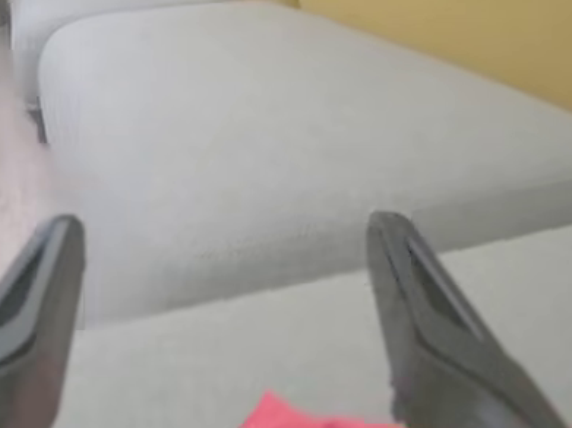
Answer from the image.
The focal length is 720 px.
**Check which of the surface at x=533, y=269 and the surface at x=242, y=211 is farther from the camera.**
Farther: the surface at x=242, y=211

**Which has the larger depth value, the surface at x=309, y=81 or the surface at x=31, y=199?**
Probably the surface at x=31, y=199.

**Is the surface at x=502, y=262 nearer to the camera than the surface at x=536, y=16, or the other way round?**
The surface at x=502, y=262 is closer.

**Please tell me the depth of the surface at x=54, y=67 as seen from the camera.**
Looks like 128.3 cm.

